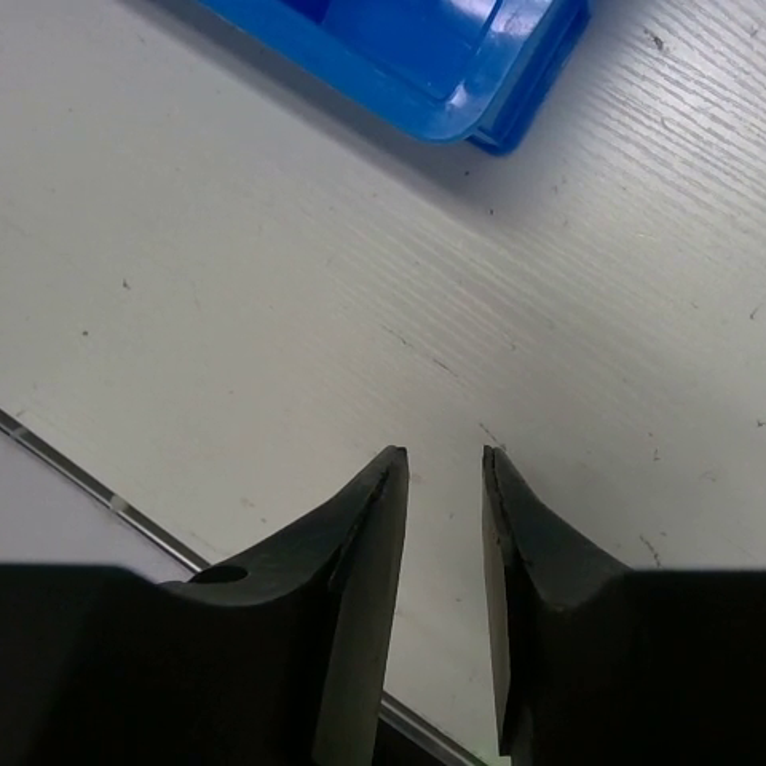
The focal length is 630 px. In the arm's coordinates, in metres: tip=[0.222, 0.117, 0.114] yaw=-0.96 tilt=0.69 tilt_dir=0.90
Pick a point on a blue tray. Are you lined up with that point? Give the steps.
Blue tray: at (449, 43)
Where the gripper would land if lowered vertically: (514, 375)
Error right in the picture ≈ -0.026 m
Error up in the picture ≈ 0.120 m
Picture right, in the arm's axes = (cos(yaw), sin(yaw)) = (cos(-0.96), sin(-0.96)) = (0.574, -0.819)
Picture up, in the arm's axes = (-sin(yaw), cos(yaw)) = (0.819, 0.574)
Move = error right × picture right + error up × picture up = -0.026 × (0.574, -0.819) + 0.120 × (0.819, 0.574) = (0.083, 0.090) m
Target = tip + move = (0.222, 0.117) + (0.083, 0.090) = (0.305, 0.207) m
Distance to move = √(0.083² + 0.090²) = 0.122 m
Lined up (within 0.02 m)? 0.122 ≥ 0.02, so no
